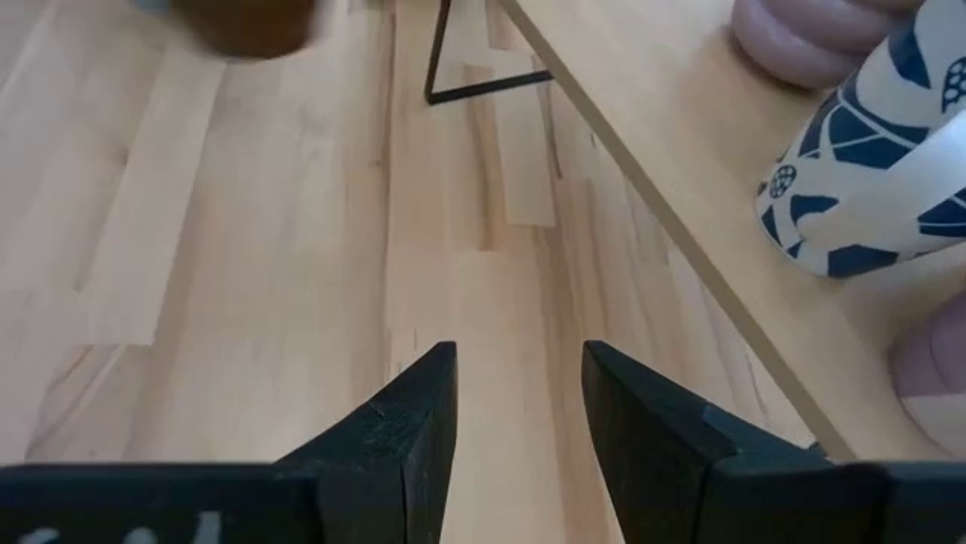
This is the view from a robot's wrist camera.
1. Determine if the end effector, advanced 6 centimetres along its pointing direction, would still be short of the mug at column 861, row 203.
yep
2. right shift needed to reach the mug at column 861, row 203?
yep
